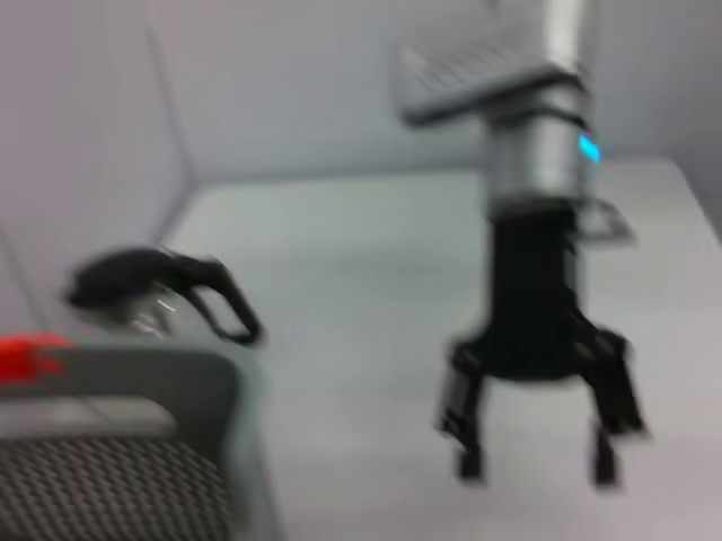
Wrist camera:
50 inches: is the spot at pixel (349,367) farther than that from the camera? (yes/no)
No

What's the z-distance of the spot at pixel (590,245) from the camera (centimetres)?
Its depth is about 65.1 centimetres.

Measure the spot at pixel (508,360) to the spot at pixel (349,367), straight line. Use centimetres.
Looks like 23.3 centimetres.

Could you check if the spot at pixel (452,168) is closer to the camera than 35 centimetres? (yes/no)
No

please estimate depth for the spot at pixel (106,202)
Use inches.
It's about 27.6 inches away.

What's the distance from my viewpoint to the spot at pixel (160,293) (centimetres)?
Its depth is about 53.7 centimetres.

